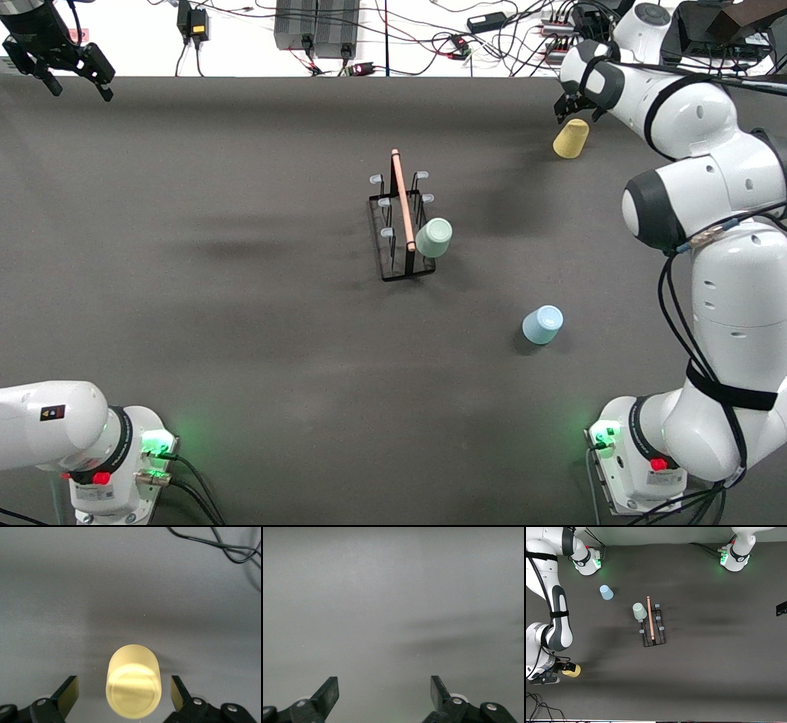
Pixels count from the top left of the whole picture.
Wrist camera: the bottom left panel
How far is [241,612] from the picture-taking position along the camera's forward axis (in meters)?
0.24

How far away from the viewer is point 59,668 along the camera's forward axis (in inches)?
9.46

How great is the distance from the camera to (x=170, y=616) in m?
0.24

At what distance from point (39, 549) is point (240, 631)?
1.090ft

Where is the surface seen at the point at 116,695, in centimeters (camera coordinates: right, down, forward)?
(-1.5, 6.9, 15.5)

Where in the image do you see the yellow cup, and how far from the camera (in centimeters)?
[132, 686], 15.5 centimeters

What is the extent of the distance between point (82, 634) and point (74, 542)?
0.14 meters

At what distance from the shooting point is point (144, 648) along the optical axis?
0.23m

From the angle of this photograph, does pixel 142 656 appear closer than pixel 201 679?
Yes

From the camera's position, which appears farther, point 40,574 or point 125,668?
point 40,574

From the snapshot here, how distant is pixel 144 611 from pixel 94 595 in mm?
80

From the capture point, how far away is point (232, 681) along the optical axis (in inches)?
9.42

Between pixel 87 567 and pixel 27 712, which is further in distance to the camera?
pixel 87 567

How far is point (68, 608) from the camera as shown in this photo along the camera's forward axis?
24.0 cm

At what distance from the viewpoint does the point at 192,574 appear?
23.9 cm

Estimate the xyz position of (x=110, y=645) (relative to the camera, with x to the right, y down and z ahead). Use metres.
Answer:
(-0.032, 0.030, 0.240)

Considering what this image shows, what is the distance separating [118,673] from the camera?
0.521 ft

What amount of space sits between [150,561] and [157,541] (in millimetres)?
33
